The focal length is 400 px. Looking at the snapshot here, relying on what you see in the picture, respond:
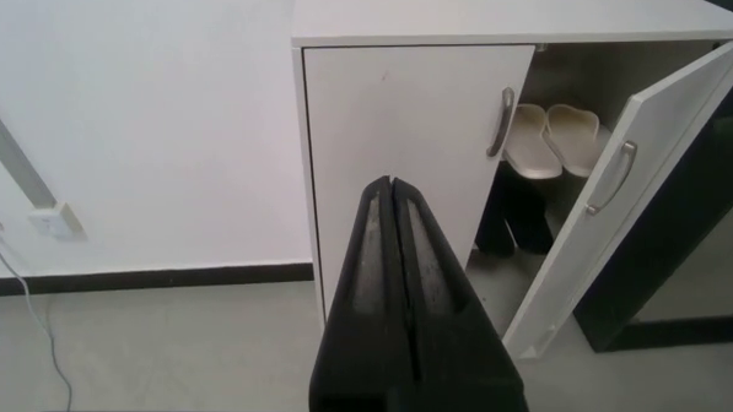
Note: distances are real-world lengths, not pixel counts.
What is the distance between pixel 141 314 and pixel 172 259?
16.3 centimetres

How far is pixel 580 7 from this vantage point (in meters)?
0.478

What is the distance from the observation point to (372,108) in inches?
17.52

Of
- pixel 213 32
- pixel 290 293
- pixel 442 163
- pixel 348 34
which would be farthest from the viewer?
pixel 290 293

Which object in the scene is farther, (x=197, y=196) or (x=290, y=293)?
(x=290, y=293)

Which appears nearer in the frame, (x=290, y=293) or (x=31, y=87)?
(x=31, y=87)

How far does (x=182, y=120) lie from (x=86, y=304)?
2.032 feet

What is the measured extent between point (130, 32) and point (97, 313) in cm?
72.7

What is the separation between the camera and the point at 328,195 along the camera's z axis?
525 millimetres

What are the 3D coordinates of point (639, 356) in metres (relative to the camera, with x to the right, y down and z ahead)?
(0.679, 0.375, 1.013)

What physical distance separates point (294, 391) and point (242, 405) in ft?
0.371

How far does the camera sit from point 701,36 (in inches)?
17.12

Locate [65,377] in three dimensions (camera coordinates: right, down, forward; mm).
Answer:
(-683, 389, 895)

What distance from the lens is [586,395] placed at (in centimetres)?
94.4

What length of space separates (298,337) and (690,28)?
90.3 cm

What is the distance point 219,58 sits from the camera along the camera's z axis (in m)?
0.669

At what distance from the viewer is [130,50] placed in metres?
0.646

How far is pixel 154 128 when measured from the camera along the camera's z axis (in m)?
0.744

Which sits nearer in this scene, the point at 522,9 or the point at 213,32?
the point at 522,9

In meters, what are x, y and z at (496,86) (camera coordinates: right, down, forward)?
(0.143, -0.132, 0.450)

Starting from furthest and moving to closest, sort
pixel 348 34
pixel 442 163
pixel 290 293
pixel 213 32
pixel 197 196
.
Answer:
pixel 290 293 → pixel 197 196 → pixel 213 32 → pixel 442 163 → pixel 348 34

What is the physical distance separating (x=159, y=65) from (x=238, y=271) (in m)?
0.548

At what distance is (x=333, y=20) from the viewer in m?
0.413
